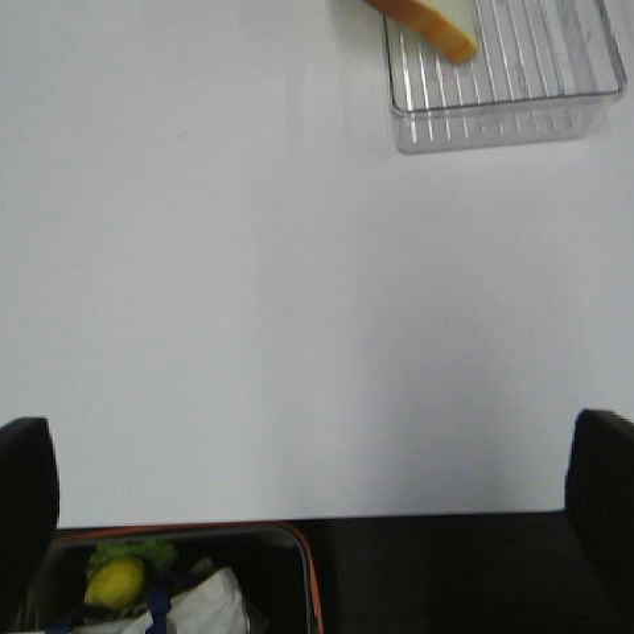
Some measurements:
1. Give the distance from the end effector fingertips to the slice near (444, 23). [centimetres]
35.4
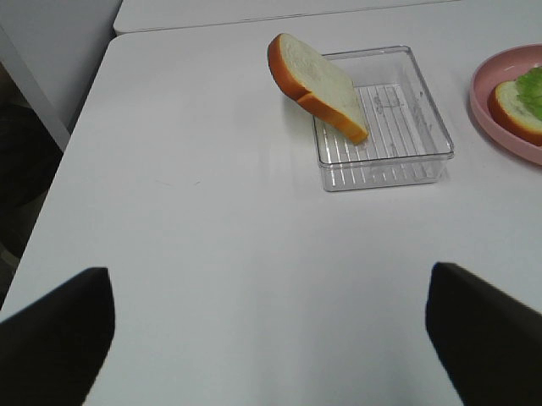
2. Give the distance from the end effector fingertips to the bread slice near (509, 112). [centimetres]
44.6
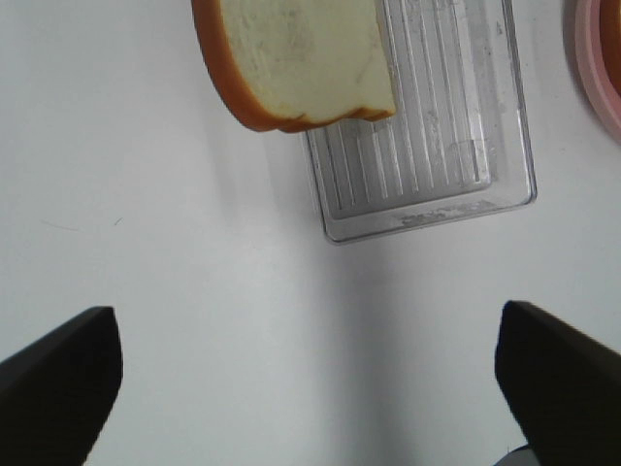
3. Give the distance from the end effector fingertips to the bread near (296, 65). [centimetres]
16.7
